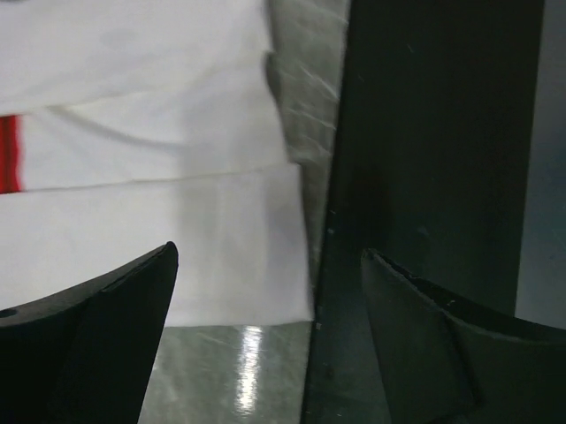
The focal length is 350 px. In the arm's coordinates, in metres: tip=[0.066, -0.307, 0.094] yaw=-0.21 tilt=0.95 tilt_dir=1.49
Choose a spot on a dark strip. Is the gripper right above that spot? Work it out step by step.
Dark strip: at (424, 132)
Going straight down, the gripper lands at: (296, 248)
Error right in the picture: about 0.083 m
Error up in the picture: about 0.076 m
Picture right, in the arm's axes = (cos(yaw), sin(yaw)) = (cos(-0.21), sin(-0.21)) = (0.978, -0.208)
Picture up, in the arm's axes = (-sin(yaw), cos(yaw)) = (0.208, 0.978)
Move = error right * picture right + error up * picture up = 0.083 * (0.978, -0.208) + 0.076 * (0.208, 0.978) = (0.097, 0.057) m
Goal = tip + move = (0.066, -0.307) + (0.097, 0.057) = (0.163, -0.250) m
Distance to move = sqrt(0.097^2 + 0.057^2) = 0.113 m
Lined up (within 0.02 m)? 0.113 >= 0.02, so no
